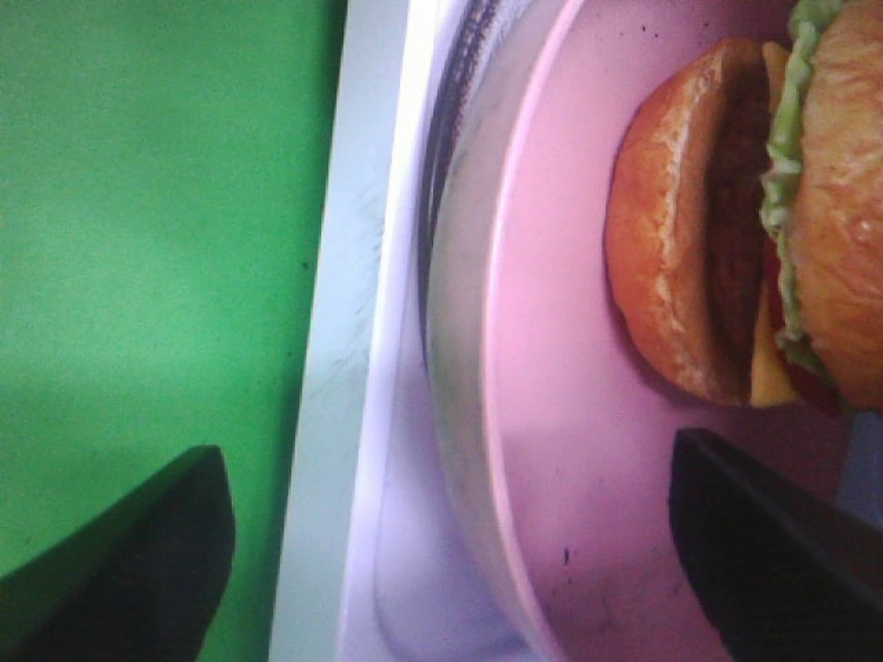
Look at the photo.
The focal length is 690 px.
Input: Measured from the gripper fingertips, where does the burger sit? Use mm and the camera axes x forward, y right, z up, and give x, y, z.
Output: 59, 77, 51
